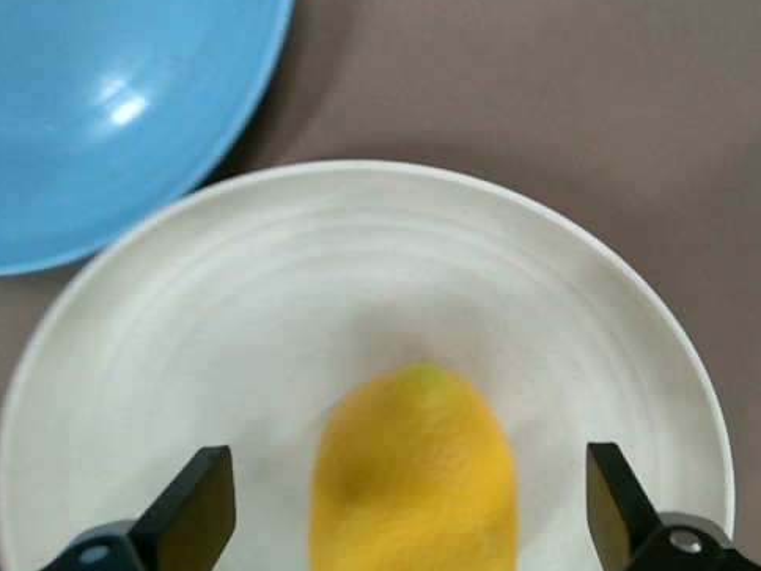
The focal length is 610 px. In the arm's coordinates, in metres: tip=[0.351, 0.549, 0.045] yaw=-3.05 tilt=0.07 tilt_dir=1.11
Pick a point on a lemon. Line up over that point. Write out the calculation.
Lemon: pixel (408, 510)
Spot straight below the gripper: (410, 455)
Gap right in the image ≈ 0.000 m
Gap up in the image ≈ -0.008 m
Image right, in the arm's axes = (cos(yaw), sin(yaw)) = (cos(-3.05), sin(-3.05)) = (-0.996, -0.091)
Image up, in the arm's axes = (-sin(yaw), cos(yaw)) = (0.091, -0.996)
Move = gap right · image right + gap up · image up = 0.000 · (-0.996, -0.091) + (-0.008) · (0.091, -0.996) = (-0.001, 0.008) m
Target = tip + move = (0.351, 0.549) + (-0.001, 0.008) = (0.350, 0.557) m
Distance to move = √((-0.001)² + 0.008²) = 0.008 m
Lined up before the move (within 0.02 m)? 0.008 < 0.02, so yes
